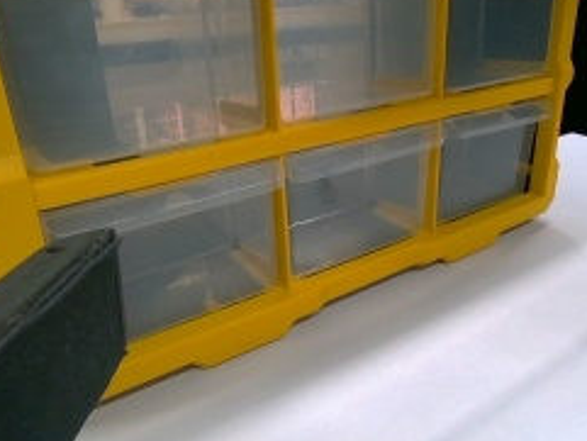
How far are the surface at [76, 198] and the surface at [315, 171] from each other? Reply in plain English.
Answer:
About 12.2 cm.
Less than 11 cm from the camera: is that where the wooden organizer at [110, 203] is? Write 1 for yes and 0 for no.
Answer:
This photo doesn't show any wooden organizer.
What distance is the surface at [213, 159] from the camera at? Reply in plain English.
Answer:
Its depth is about 25.5 cm.
